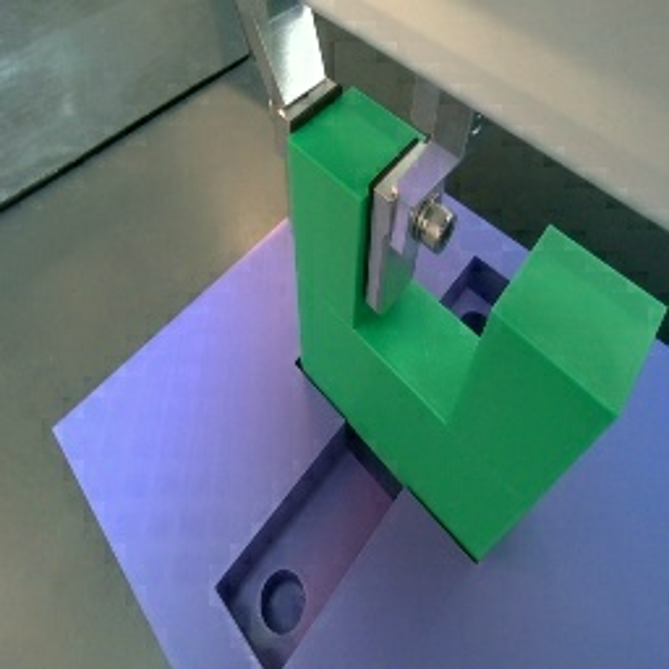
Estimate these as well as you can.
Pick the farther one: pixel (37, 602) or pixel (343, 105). Pixel (37, 602).
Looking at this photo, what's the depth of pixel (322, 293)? Approximately 0.151 metres.
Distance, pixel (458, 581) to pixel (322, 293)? Approximately 0.097 metres.
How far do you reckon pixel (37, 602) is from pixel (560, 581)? Approximately 0.243 metres.
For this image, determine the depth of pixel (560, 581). Approximately 0.153 metres.
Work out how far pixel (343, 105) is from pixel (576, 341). Approximately 0.087 metres.
